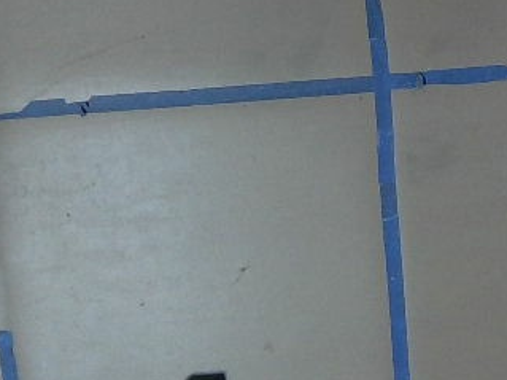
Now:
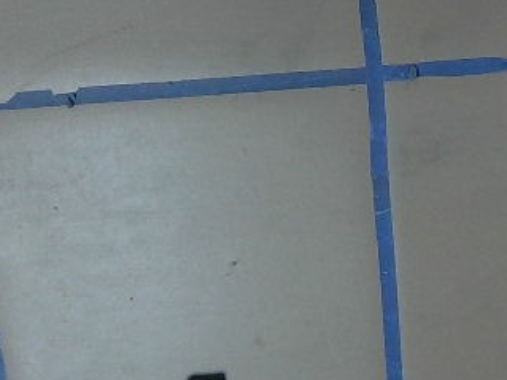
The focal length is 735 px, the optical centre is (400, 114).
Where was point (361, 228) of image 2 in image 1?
[369, 234]
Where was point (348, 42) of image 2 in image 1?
[356, 51]
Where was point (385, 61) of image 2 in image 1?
[392, 69]
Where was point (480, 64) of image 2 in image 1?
[486, 72]
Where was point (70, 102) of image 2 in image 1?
[83, 111]
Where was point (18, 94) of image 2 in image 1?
[31, 103]
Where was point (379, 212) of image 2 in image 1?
[386, 218]
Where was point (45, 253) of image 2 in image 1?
[57, 259]
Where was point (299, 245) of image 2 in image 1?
[308, 252]
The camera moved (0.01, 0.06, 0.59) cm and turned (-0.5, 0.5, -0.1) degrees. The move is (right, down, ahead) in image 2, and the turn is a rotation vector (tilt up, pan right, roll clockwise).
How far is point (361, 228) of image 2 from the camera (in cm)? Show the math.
Match in image 1: (369, 234)
Lens distortion: small
With the camera's turn undone = (369, 234) rotated by (0.5, -0.5, 0.1) degrees = (362, 227)
Parallax in x = 362 − 361 = 1 px, too small to triangulate
Depth by eye ≈ 45.3 cm
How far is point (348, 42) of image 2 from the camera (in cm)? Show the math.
Match in image 1: (356, 51)
Lens distortion: small
With the camera's turn undone = (356, 51) rotated by (0.5, -0.5, 0.1) degrees = (350, 44)
Parallax in x = 350 − 348 = 2 px, too small to triangulate
Depth by eye ≈ 43.7 cm
